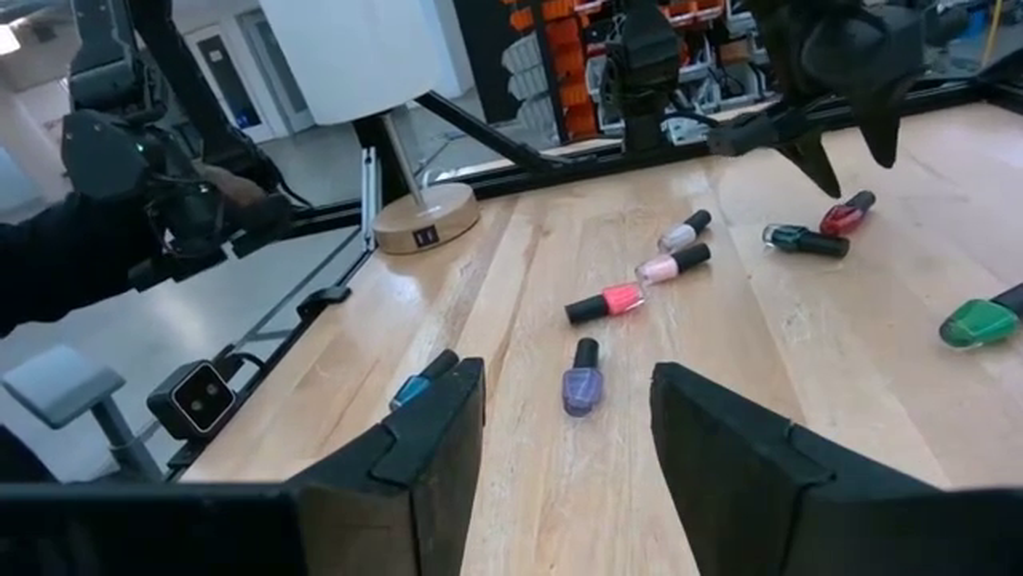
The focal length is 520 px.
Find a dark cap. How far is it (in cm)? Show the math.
Pixel: (592, 309)
Opposite edges: (567, 317), (606, 303)
Apparent size = √((606 - 567)² + (317 - 303)²) = 41 px
Real size ≈ 3.2 cm
Distance from the camera = focal length × real size / apparent size = 520 × 3.2 / 41 = 40.6 cm
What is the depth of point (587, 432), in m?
0.310
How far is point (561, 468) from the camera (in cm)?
29.1
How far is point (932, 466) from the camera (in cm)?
23.4
